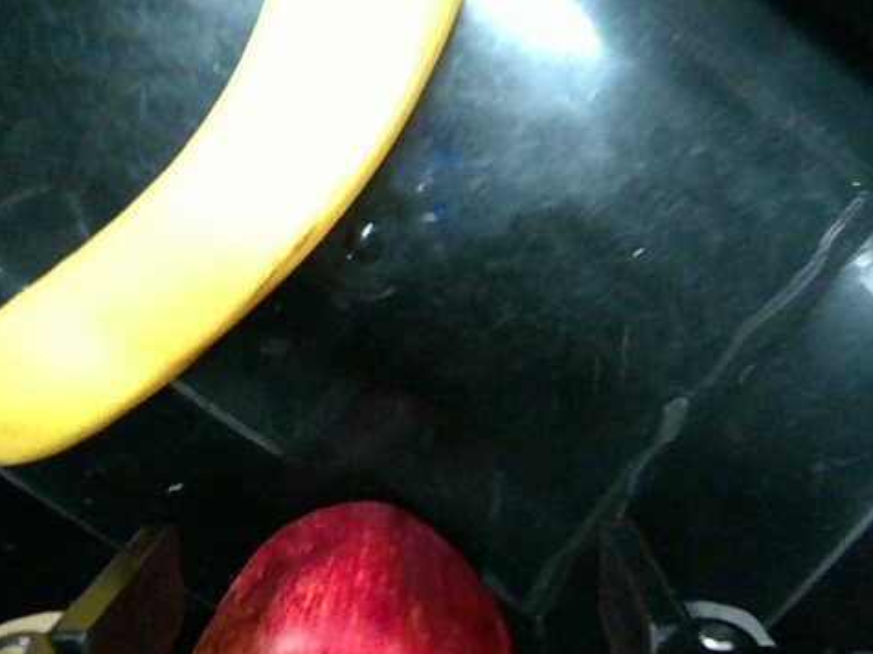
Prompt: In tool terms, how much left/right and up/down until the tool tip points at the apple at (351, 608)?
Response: 0.6 cm left, then 0.0 cm down

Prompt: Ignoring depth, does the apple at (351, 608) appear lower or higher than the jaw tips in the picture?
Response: lower

